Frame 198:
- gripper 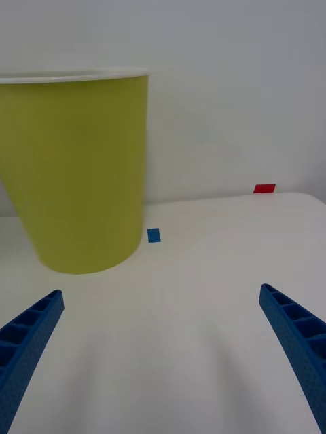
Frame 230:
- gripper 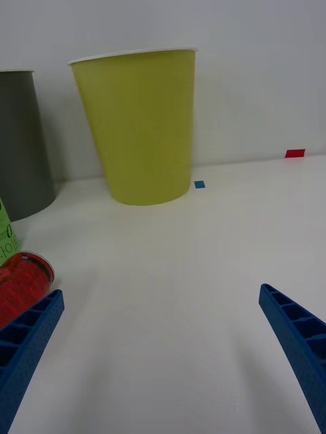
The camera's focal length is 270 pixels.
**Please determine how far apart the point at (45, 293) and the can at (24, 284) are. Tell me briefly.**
Roughly 30 mm in a straight line.

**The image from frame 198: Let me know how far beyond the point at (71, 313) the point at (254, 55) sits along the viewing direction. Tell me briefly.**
About 108 mm further away.

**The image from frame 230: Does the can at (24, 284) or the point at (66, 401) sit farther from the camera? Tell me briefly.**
The can at (24, 284) is the farther one.

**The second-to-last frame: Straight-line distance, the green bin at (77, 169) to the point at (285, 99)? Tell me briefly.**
Roughly 378 mm.

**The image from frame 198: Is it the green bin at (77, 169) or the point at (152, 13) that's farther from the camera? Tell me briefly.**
The point at (152, 13) is the more distant one.

